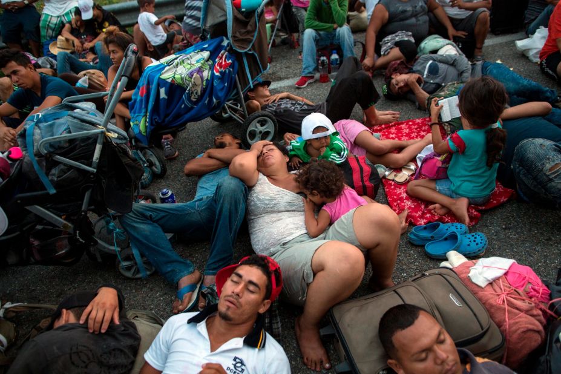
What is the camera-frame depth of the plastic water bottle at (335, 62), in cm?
525.4
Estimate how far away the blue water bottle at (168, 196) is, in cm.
319.5
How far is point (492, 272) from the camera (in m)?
1.953
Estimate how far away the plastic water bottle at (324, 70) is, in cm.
523.0
